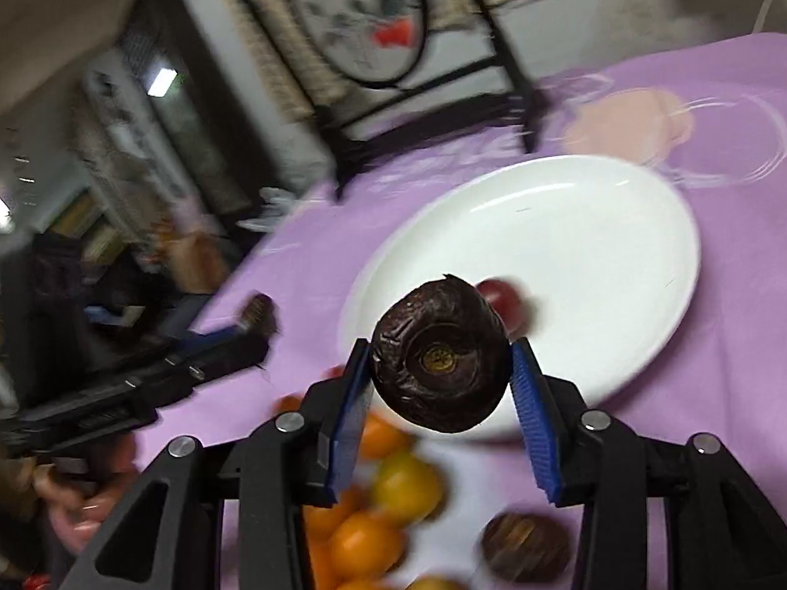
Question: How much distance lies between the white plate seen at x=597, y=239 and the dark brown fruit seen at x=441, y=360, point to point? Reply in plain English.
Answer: distance from the white plate seen at x=597, y=239 to the dark brown fruit seen at x=441, y=360 is roughly 19.7 cm

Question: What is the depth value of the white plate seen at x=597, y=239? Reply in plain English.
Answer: In camera coordinates, the white plate seen at x=597, y=239 has a depth of 26.5 cm.

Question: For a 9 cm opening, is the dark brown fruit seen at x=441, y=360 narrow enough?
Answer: Yes.

